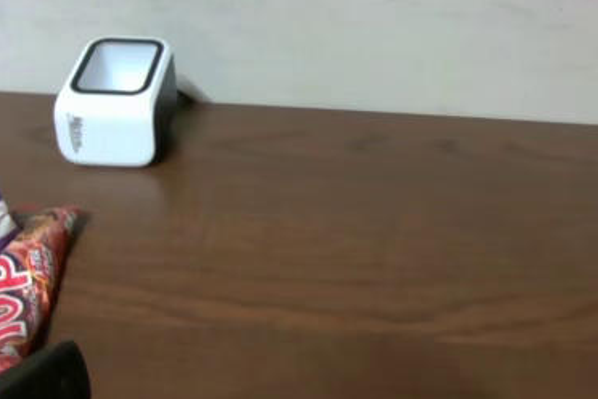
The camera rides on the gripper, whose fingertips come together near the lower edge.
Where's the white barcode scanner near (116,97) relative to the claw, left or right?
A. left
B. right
A.
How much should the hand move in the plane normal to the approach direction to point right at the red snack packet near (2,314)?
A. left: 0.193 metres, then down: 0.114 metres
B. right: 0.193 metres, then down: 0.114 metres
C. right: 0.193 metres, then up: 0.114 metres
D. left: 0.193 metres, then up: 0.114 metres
A.
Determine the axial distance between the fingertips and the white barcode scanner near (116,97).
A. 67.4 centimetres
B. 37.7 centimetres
B.
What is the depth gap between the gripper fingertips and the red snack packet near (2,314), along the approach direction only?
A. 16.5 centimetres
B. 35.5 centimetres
A.
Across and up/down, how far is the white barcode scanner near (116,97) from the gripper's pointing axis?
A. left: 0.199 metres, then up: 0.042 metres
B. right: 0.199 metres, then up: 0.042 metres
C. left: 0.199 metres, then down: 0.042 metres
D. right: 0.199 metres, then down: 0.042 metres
C.
